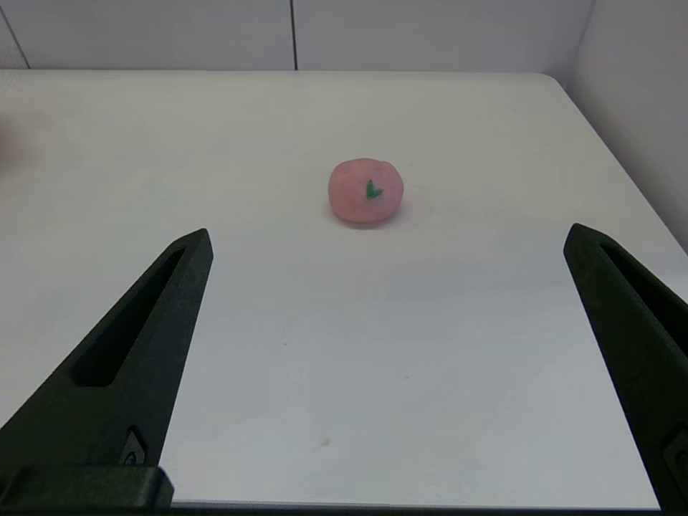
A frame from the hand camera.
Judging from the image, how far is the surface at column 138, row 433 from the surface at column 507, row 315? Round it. My estimate is 29 cm.
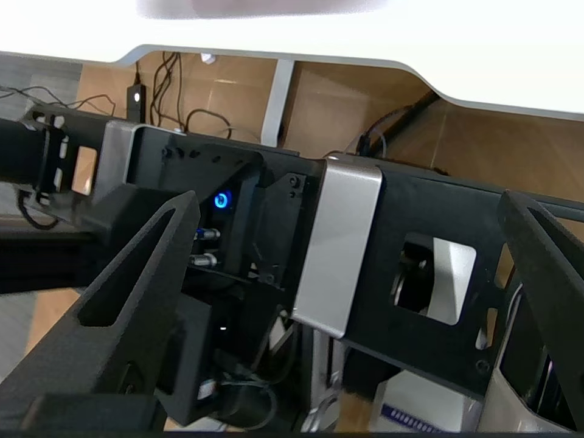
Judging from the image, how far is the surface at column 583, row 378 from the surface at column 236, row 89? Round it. My estimate is 125 cm.
